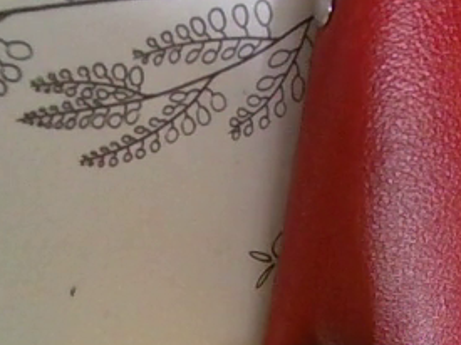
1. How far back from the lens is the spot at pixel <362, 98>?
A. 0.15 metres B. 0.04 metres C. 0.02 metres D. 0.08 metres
D
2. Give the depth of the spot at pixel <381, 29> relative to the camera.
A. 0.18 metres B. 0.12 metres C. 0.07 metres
C
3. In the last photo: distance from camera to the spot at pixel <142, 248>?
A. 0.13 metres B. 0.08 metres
B
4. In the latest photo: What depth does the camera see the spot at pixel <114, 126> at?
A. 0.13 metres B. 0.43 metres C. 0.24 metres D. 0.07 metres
D
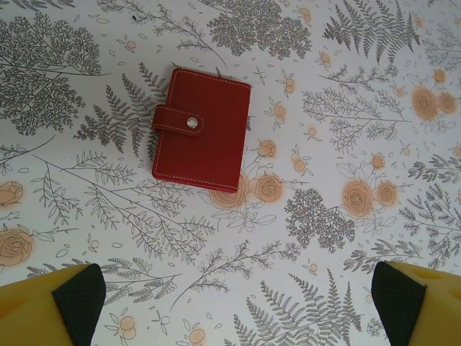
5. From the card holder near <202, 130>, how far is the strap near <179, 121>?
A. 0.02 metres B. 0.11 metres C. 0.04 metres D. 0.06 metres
A
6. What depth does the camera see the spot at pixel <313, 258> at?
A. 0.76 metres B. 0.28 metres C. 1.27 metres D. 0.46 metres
B
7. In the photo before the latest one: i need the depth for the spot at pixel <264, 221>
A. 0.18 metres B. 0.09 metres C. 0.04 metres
B
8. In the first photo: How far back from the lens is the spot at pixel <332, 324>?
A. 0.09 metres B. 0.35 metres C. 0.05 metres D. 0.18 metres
A
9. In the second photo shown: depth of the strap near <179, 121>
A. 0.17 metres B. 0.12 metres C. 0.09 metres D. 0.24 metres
D
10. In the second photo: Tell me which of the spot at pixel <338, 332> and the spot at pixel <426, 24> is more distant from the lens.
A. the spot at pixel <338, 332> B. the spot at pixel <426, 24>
B
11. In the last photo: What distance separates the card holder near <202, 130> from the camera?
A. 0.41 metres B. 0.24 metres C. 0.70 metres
B
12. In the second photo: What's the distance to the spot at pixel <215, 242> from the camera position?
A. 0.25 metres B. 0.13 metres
A
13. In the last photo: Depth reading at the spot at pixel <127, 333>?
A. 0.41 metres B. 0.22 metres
B
